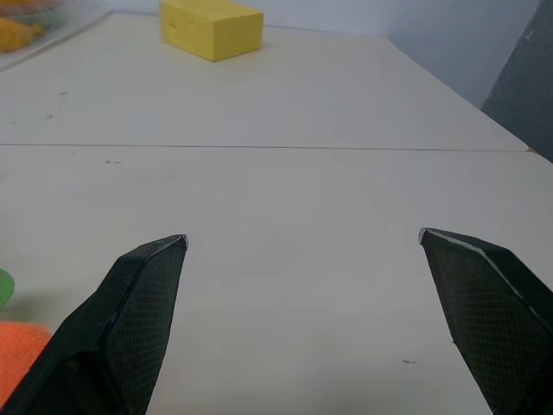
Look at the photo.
> Please tell me the depth of pixel 493,298 as seen from the camera. Give it in inches.
2.7
> I'd like to know how much farther pixel 206,161 is than pixel 146,355 from where the camera is. Give it in inches.
7.7
> Who's farther from the camera here, pixel 59,49 or pixel 528,151?
pixel 59,49
> Let me know the depth of pixel 197,66. Give it in inches.
16.5
